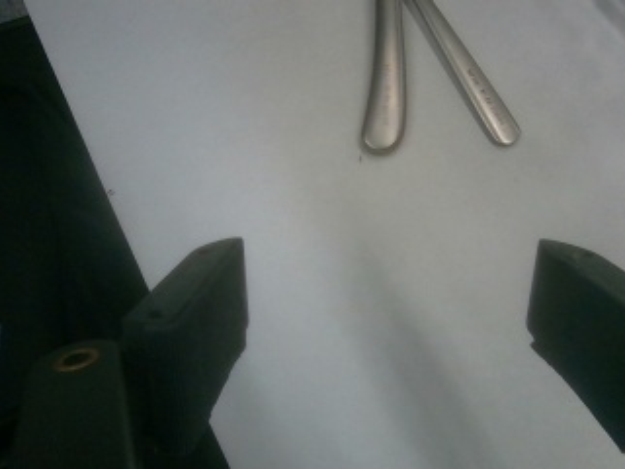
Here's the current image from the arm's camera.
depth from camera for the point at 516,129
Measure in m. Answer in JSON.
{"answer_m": 0.18}
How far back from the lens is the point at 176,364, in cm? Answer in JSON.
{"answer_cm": 7}
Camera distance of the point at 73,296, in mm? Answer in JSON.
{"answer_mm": 217}
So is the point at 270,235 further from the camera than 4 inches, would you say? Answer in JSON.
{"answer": true}
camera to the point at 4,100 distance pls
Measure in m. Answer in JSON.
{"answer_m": 0.25}
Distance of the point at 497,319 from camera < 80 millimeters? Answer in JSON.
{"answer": false}
